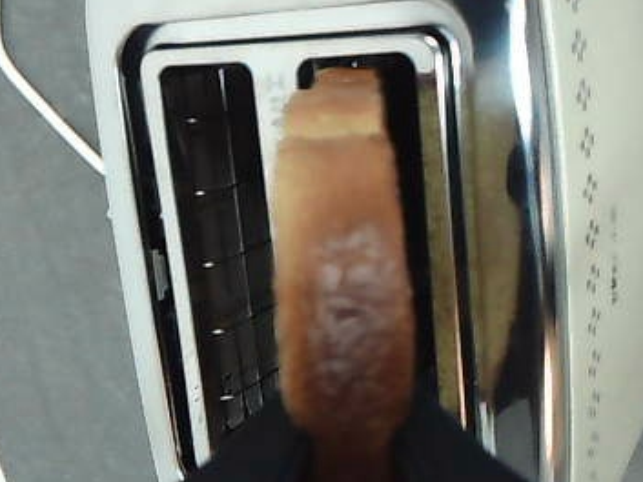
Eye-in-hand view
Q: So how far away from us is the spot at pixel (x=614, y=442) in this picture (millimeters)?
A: 289 mm.
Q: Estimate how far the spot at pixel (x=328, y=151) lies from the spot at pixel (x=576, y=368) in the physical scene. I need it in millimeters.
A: 153 mm.
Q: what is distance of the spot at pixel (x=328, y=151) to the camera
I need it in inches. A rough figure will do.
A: 4 in.
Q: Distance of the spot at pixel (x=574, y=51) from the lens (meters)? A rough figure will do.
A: 0.22 m.
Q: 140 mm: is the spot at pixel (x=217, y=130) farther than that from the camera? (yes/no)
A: Yes.
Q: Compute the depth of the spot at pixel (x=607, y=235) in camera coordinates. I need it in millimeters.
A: 255 mm.
